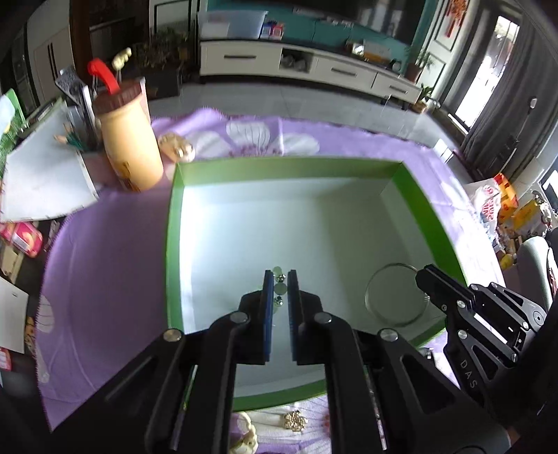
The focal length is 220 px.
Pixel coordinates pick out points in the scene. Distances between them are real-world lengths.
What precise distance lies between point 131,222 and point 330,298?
0.803 ft

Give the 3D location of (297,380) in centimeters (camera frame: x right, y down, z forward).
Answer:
(1.7, 14.4, 15.4)

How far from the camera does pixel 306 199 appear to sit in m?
0.27

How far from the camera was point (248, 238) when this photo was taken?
230 millimetres

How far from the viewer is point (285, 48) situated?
1.20 metres

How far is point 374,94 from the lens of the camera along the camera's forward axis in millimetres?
1570

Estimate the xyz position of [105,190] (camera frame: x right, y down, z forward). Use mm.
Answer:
(-252, -45, 233)

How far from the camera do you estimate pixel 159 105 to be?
3.814ft

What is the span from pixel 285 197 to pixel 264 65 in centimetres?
155.1

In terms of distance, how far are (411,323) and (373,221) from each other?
0.470ft

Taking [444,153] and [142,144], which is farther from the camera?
[444,153]

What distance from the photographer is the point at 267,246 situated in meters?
0.23

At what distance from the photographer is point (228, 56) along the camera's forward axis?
1.19 meters

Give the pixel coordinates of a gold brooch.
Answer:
(295, 421)

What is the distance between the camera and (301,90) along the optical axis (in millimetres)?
1492

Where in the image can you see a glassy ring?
(396, 295)

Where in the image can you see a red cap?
(104, 74)

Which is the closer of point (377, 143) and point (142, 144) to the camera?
point (142, 144)

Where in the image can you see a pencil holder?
[80, 143]

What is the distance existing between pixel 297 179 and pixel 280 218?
0.160 feet

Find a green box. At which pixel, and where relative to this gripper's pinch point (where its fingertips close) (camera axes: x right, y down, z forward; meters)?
[173,217], offset (-0.085, -0.038, 0.028)

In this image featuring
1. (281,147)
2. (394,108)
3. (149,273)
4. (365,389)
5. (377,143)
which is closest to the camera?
(365,389)

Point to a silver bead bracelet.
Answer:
(280, 288)
